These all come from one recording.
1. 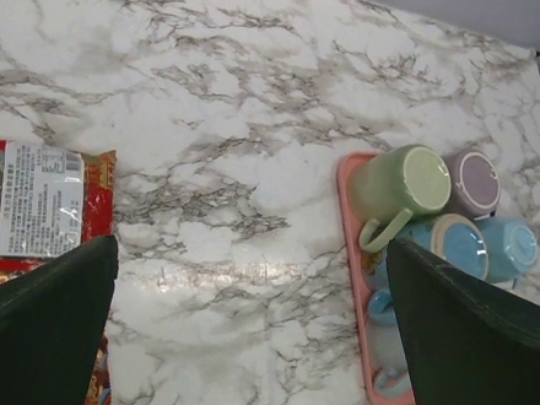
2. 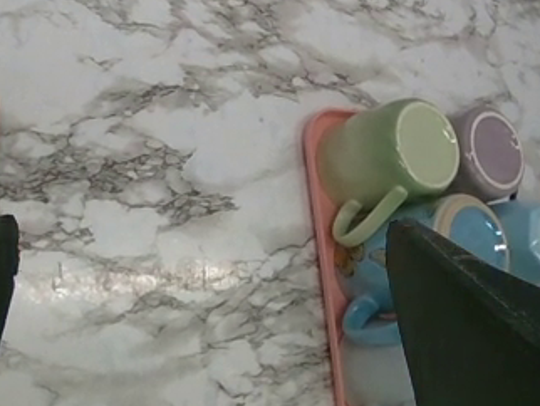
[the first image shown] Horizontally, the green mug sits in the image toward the right.
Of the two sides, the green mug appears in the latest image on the right.
